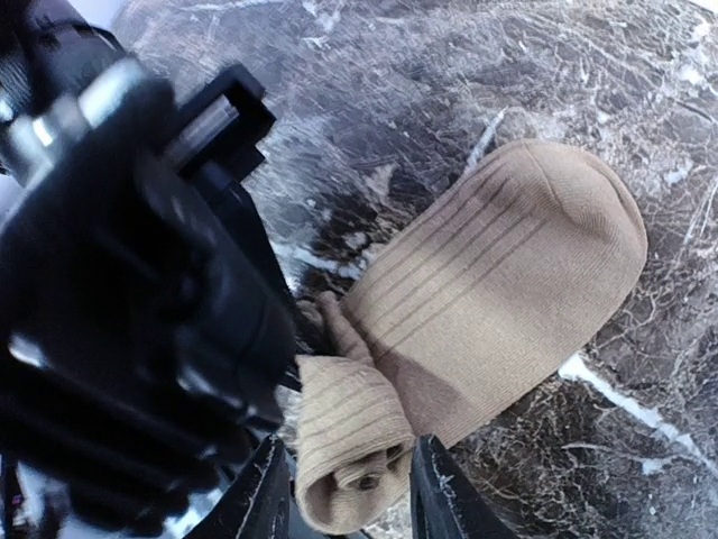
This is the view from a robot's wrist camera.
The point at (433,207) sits 14.4cm from the camera.
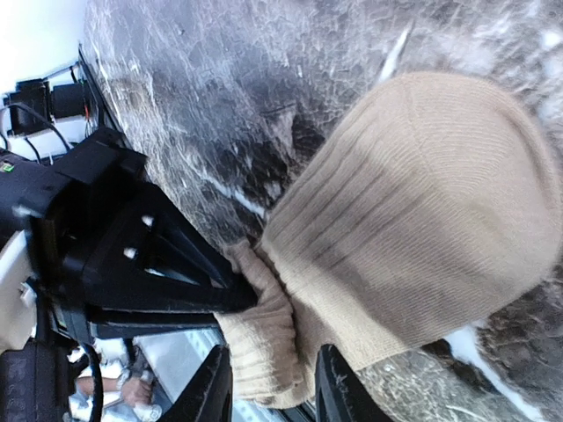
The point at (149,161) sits 24.7cm from the camera.
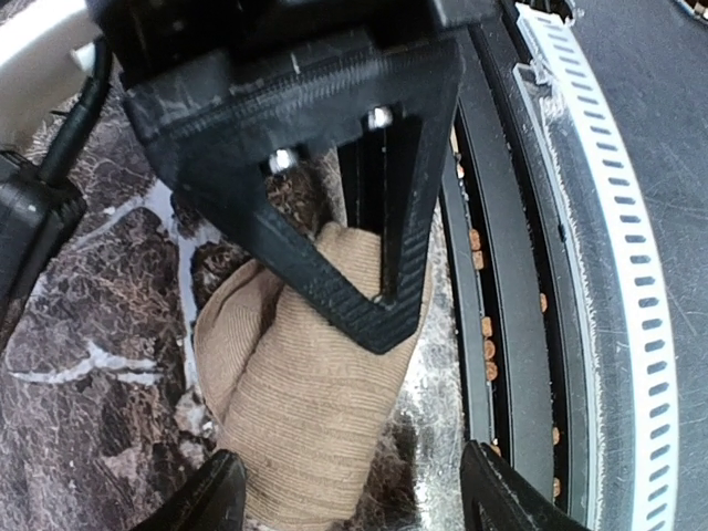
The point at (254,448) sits 9.2cm from the camera.
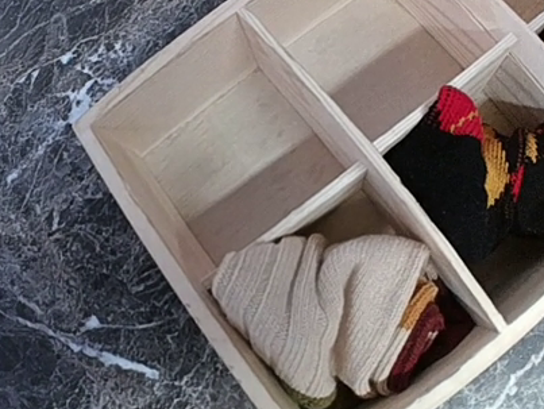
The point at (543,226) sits 15.2cm from the camera.
